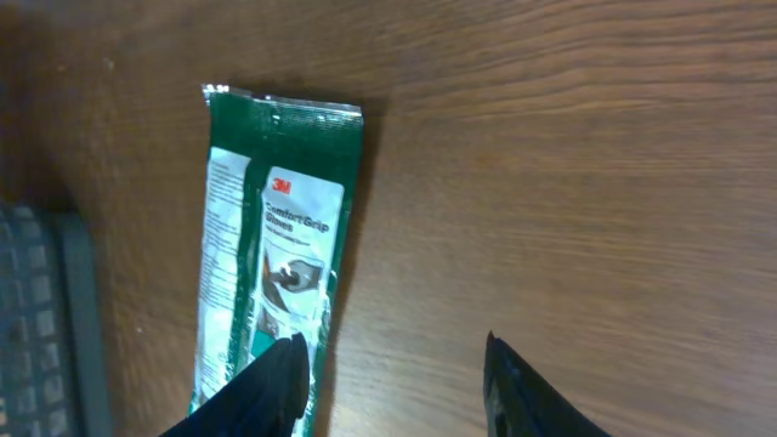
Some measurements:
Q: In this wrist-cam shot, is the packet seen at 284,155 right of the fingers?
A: no
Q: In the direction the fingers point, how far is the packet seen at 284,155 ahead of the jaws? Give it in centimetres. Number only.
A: 17.4
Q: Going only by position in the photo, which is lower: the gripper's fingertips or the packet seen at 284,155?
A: the gripper's fingertips
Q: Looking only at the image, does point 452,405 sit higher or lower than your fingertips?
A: lower
